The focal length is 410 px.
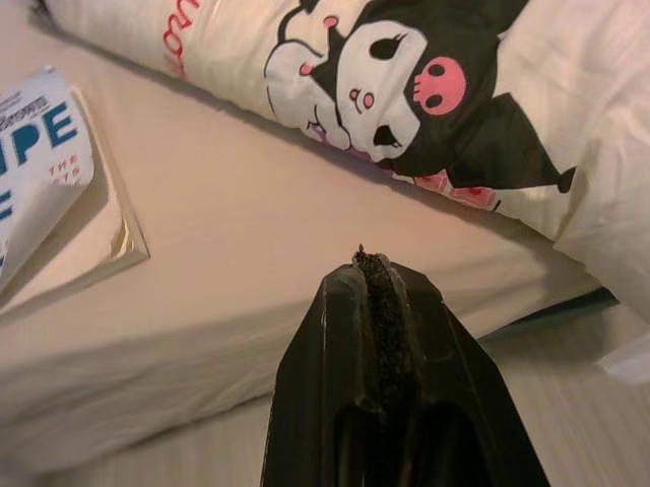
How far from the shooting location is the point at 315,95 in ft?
1.037

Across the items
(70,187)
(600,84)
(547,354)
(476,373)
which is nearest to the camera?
(476,373)

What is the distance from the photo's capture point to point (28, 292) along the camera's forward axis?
1.011ft

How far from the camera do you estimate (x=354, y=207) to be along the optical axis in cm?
35.6

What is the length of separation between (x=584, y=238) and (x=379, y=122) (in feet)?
0.549

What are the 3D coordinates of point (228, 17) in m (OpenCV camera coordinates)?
(-0.080, -0.182, 0.338)

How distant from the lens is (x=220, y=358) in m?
0.365

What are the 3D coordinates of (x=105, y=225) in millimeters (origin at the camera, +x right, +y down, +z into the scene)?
(-169, -9, 317)

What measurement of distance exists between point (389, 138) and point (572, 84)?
0.120m

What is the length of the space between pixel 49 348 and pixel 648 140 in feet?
1.423

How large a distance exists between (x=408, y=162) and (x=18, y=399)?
0.381m

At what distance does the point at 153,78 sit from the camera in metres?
0.430

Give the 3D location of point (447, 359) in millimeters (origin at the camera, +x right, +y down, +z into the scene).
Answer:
(20, 20, 67)

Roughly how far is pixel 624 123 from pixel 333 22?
0.207 metres

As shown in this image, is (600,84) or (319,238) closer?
(600,84)

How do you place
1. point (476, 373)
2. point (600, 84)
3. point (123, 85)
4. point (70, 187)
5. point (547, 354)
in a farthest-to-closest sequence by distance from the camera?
point (547, 354), point (123, 85), point (70, 187), point (600, 84), point (476, 373)

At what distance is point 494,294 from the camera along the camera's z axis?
37.8 cm

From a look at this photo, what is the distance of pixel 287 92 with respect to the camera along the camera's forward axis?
0.328 metres

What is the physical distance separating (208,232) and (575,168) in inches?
10.89

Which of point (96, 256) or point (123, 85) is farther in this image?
point (123, 85)

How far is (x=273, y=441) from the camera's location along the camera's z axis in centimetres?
6.1

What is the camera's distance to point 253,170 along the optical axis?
14.70 inches
